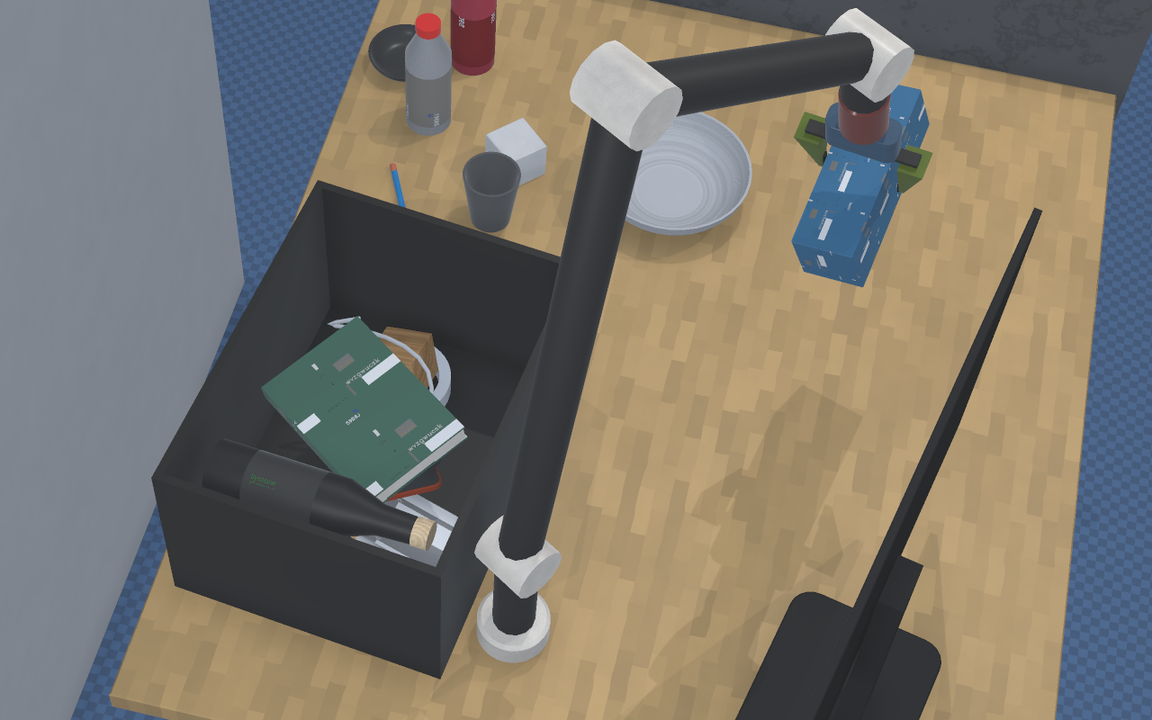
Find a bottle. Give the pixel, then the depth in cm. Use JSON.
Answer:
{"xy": [310, 495], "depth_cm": 200.5}

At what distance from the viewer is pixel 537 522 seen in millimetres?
1949

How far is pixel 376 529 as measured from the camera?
2009mm

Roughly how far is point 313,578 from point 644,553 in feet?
1.251

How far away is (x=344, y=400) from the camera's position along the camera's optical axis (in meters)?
2.114

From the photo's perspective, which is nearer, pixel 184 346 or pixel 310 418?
pixel 310 418

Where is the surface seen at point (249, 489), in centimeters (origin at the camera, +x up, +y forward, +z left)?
(-12.6, 201.6, 31.9)

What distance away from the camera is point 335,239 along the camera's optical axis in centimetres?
226.9

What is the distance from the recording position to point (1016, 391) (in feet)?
7.780

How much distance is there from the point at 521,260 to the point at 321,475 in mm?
333

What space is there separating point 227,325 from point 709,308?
48.64 inches

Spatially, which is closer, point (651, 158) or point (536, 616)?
point (536, 616)

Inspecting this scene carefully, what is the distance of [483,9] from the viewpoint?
2.505 m

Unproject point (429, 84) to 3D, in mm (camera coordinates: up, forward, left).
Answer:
(329, 2461, 175)

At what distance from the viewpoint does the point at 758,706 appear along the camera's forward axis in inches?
83.37

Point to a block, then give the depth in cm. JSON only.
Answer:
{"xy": [519, 148], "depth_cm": 246.6}

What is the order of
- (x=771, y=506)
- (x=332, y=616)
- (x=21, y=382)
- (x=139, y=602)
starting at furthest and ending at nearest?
(x=139, y=602) → (x=21, y=382) → (x=771, y=506) → (x=332, y=616)

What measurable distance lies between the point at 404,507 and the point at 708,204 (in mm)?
597

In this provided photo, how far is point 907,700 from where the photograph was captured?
83.91 inches
